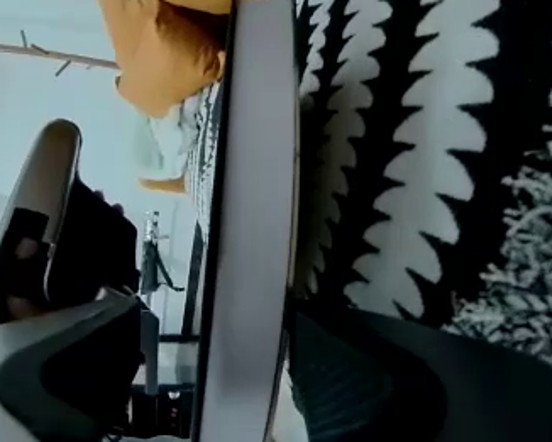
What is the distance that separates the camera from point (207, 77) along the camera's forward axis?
1.476 ft

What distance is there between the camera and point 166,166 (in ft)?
2.586

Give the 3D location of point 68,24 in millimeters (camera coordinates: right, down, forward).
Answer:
(-944, -906, 705)

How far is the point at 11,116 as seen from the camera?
1149 mm

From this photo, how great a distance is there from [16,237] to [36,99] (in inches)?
83.45

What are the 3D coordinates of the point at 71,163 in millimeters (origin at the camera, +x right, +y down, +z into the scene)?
(-124, -31, 121)

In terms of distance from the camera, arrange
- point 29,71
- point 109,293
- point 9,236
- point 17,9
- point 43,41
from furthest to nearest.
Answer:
point 29,71
point 43,41
point 17,9
point 109,293
point 9,236

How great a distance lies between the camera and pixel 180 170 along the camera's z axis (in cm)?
80.5

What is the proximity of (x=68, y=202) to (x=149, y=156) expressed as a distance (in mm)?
820

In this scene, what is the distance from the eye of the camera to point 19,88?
1.101 meters

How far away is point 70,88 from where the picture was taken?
4.227ft

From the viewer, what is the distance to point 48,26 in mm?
678

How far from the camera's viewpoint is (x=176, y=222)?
6.855 ft

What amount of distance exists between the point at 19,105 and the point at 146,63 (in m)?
1.847

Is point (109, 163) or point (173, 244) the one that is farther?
point (173, 244)

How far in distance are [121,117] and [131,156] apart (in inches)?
39.95

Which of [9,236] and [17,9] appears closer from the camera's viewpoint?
[9,236]

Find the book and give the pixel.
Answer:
(244, 214)
